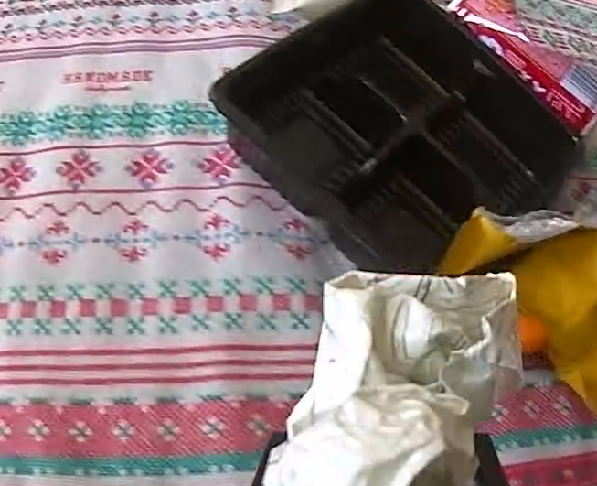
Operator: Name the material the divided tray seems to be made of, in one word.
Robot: Plastic
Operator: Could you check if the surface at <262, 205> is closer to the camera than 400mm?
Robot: Yes.
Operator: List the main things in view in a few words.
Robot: Divided tray, crumpled whitish item, yellow and pink-red packaging, patterned cloth.
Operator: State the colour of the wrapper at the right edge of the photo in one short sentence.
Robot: The wrapper at the right edge is yellow.
